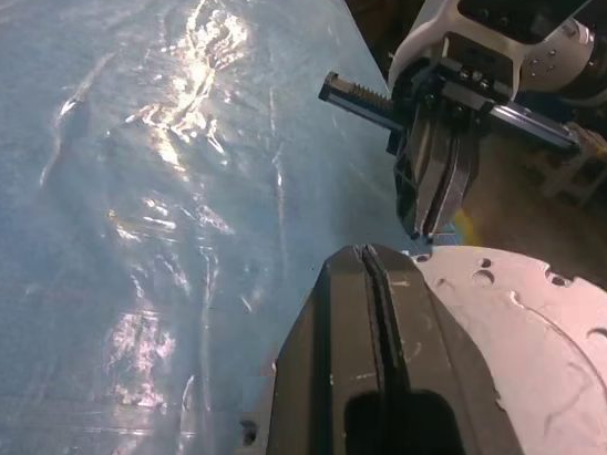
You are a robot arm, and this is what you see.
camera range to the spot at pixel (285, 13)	45 cm
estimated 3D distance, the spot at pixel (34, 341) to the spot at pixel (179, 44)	24 cm
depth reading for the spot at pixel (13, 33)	24 cm
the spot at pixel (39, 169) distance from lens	18 cm
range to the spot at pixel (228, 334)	16 cm
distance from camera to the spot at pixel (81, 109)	22 cm
